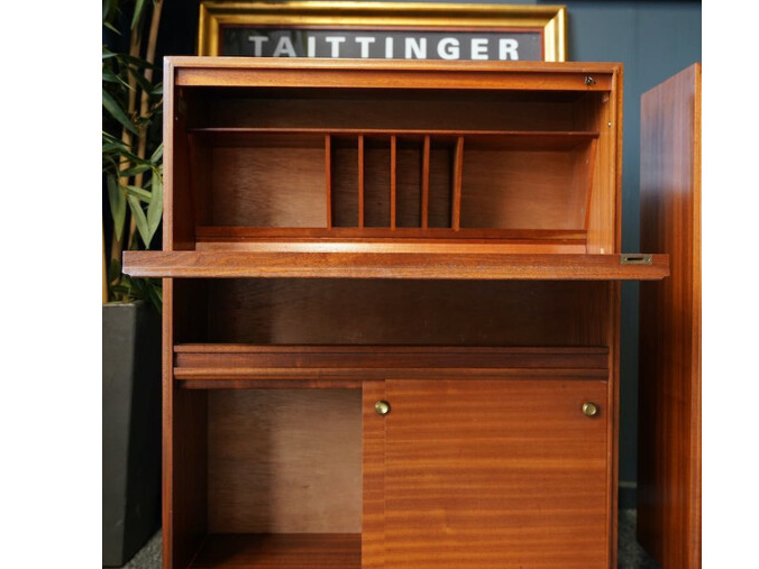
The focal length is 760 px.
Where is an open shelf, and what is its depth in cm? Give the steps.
Pixel: (402, 265)
Endpoints: (124, 260), (667, 265)
Size in the image = sqrt((667 - 124)**2 + (265 - 260)**2) = 543 px
Actual size ~ 75.9 cm
Distance = focal length * actual size / size in the image = 760 * 75.9 / 543 = 106.2 cm
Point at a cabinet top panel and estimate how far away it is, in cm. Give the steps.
Pixel: (391, 73)
Endpoints: (165, 70), (620, 73)
Size in the image = sqrt((620 - 165)**2 + (73 - 70)**2) = 455 px
Actual size ~ 73.9 cm
Distance = focal length * actual size / size in the image = 760 * 73.9 / 455 = 123.4 cm
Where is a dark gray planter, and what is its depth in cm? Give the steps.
Pixel: (129, 428)
Endpoints: (122, 565), (134, 302)
Size in the image = sqrt((134 - 122)**2 + (565 - 302)**2) = 263 px
Actual size ~ 49.6 cm
Distance = focal length * actual size / size in the image = 760 * 49.6 / 263 = 143.3 cm
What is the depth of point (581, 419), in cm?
120.4
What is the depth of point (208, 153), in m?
1.39
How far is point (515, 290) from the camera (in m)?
1.43
